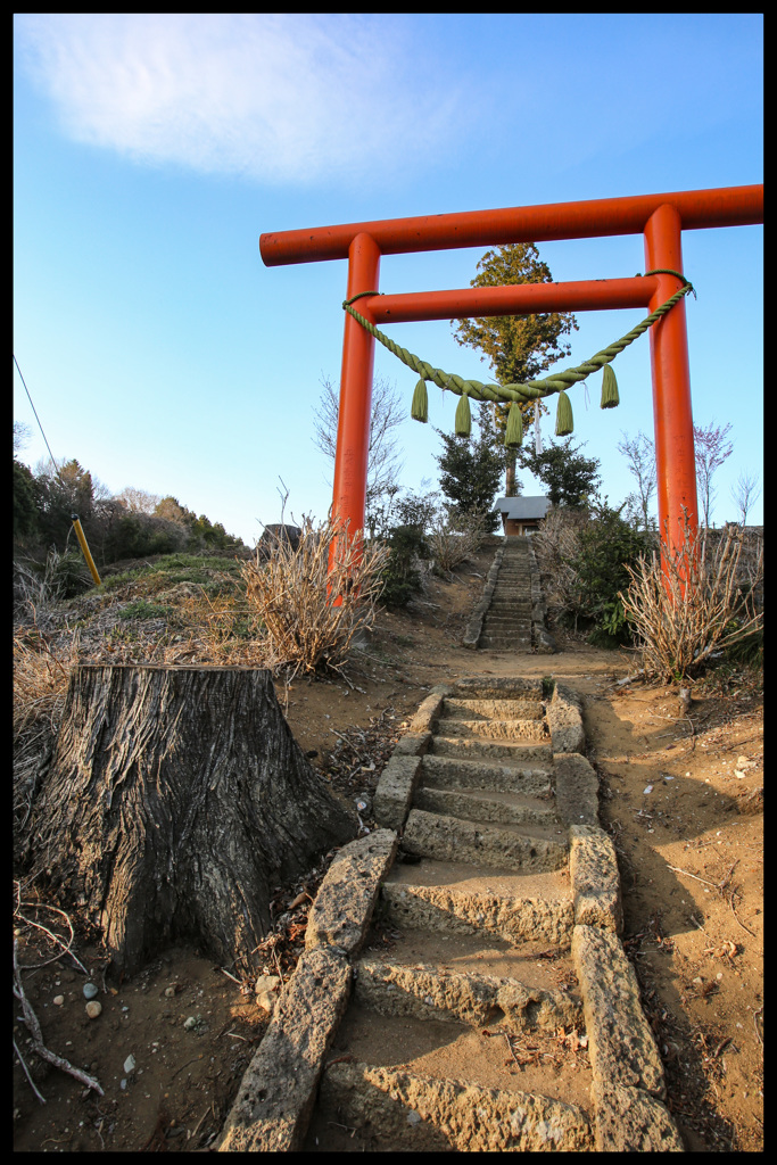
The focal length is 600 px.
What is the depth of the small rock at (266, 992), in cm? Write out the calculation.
Edge pixels: (276, 975), (268, 1013)
Physical size ≈ 15.1 cm
Apparent size = √((276 − 268)² + (1013 − 975)²) = 39 px
Depth = focal length × physical size ÷ apparent size = 600 × 15.1 ÷ 39 = 232.3 cm
